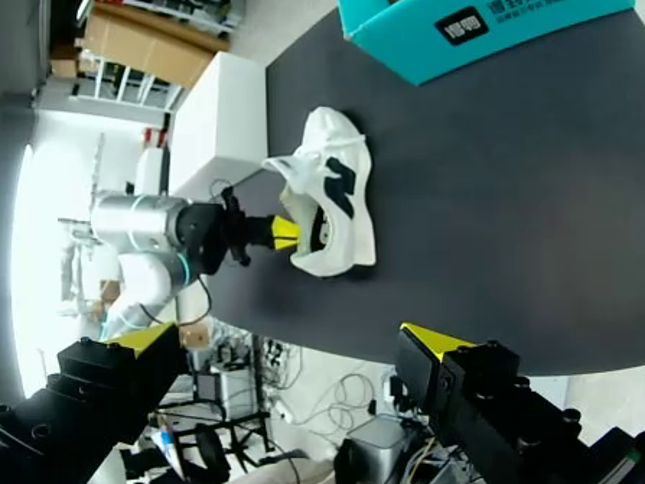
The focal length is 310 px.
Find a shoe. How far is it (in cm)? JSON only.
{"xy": [328, 168], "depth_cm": 45.5}
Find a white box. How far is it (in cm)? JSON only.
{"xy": [220, 124], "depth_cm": 65.3}
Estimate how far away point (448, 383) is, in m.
0.068
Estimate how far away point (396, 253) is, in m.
0.426
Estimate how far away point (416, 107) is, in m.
0.407
